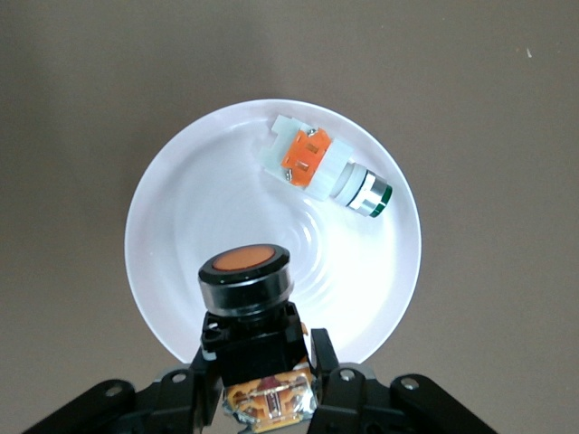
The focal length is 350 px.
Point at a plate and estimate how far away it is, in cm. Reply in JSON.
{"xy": [205, 199], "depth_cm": 22.7}
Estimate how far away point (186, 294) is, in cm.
23.1
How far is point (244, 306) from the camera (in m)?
0.120
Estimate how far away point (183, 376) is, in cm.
11.6
